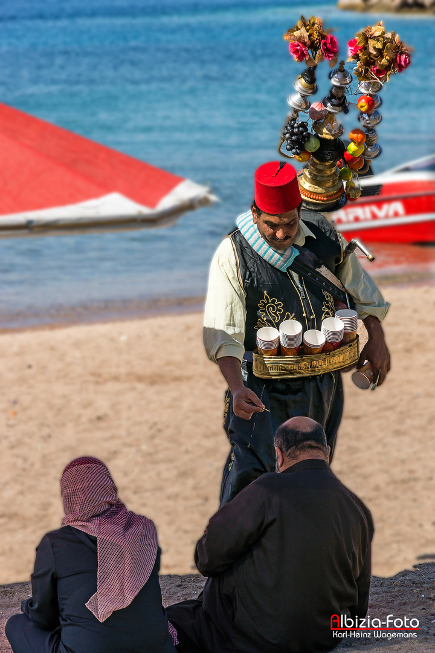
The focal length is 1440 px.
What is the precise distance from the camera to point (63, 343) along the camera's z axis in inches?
617

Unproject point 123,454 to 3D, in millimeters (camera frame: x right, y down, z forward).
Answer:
(-736, 1001, 11250)

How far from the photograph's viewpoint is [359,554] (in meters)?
4.63

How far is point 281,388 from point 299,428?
0.87 m

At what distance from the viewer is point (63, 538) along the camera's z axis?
4.56m

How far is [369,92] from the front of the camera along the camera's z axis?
579cm

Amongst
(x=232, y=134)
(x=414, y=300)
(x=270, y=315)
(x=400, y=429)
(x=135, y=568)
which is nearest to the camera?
(x=135, y=568)

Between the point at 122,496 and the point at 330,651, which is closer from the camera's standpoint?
the point at 330,651

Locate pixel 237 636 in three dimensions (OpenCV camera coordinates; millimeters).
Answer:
(67, 1021, 4727)

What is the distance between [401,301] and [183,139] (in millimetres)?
26139

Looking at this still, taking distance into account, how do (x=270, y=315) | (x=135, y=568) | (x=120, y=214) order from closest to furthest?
1. (x=135, y=568)
2. (x=270, y=315)
3. (x=120, y=214)

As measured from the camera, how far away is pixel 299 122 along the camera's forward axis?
5.85 meters

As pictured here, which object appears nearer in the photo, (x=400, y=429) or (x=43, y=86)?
(x=400, y=429)

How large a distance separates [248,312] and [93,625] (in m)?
1.48

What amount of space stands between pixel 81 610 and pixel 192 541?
4771 millimetres

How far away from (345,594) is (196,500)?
5.44 m

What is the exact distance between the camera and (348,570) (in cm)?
460

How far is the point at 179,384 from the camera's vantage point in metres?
13.6

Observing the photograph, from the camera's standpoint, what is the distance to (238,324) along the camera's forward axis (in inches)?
211

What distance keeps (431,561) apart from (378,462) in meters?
2.97

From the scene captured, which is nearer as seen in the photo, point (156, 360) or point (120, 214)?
point (120, 214)

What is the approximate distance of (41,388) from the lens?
44.0 ft

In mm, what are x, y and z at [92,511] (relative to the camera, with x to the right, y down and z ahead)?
(-399, 592, 4590)
